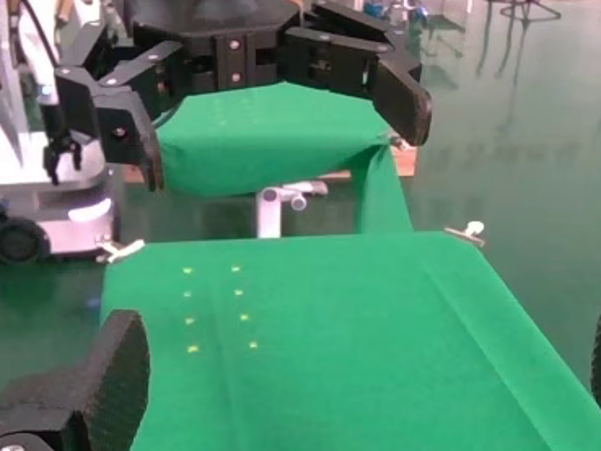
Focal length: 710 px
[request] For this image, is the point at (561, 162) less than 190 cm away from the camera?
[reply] No
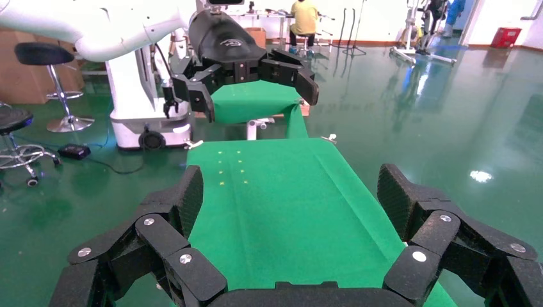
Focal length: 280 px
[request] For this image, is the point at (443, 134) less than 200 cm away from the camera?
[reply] No
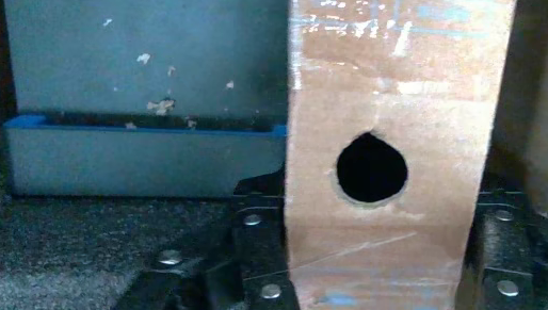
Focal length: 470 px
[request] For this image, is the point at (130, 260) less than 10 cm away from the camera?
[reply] No
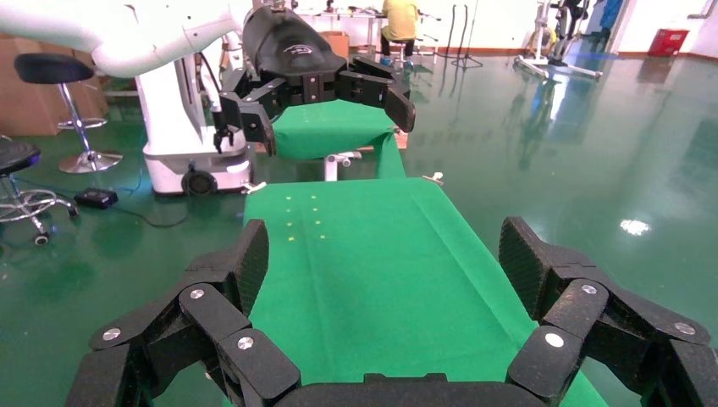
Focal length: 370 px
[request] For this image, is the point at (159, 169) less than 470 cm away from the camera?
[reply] Yes
